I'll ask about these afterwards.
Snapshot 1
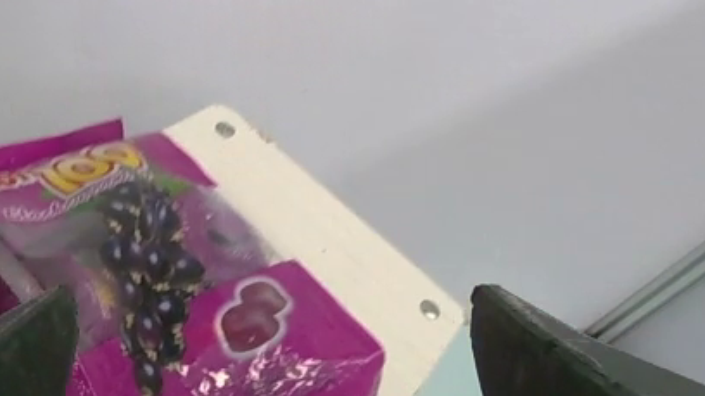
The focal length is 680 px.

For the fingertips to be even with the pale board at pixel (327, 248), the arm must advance 13.8 centimetres.
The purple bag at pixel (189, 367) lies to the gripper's left.
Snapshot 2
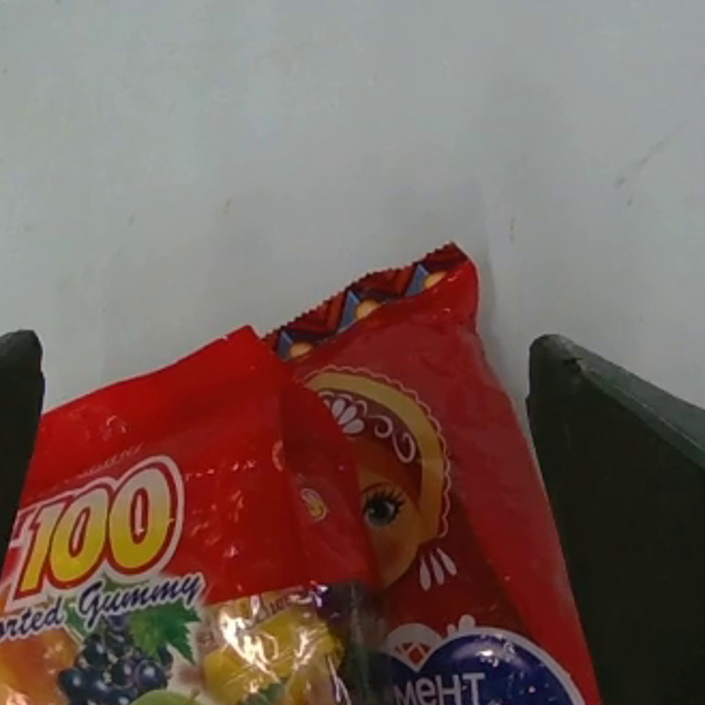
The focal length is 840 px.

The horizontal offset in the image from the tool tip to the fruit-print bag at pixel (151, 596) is 3.2 centimetres to the left.
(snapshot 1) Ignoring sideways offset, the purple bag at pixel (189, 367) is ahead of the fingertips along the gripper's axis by 2.6 centimetres.
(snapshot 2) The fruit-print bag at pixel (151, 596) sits 20.1 centimetres from the camera.
